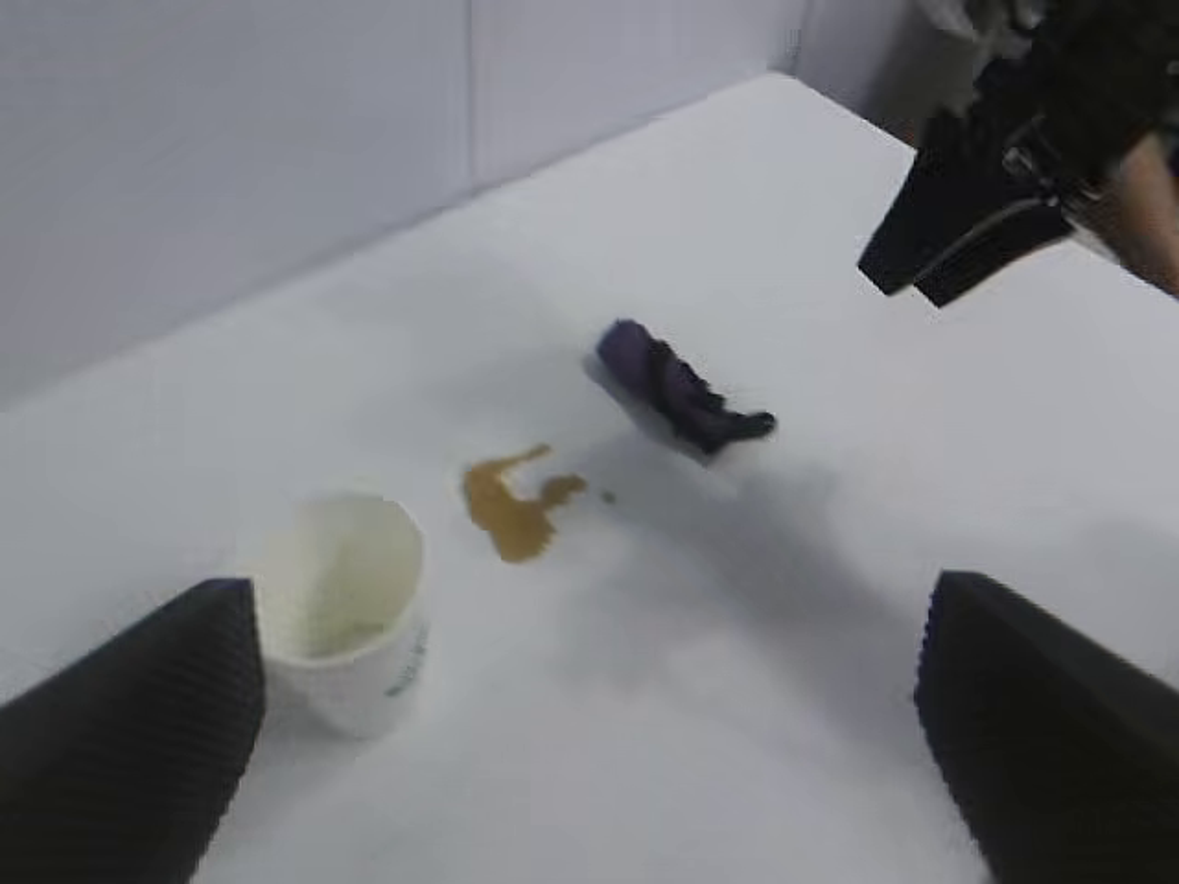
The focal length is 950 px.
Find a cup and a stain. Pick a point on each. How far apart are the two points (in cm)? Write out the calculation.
Cup: at (338, 575), depth ≈ 49.6 cm
Stain: at (518, 523), depth ≈ 60.7 cm
Gap in the image plane ≈ 8.5 cm
Depth gap = 60.7 - 49.6 = 11.1 cm
Total distance = √(gap in the image plane² + depth gap²) = √(8.5² + 11.1²) = 14.0 cm
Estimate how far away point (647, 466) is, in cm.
64.3
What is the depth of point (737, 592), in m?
0.579
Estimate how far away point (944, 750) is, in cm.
11.8
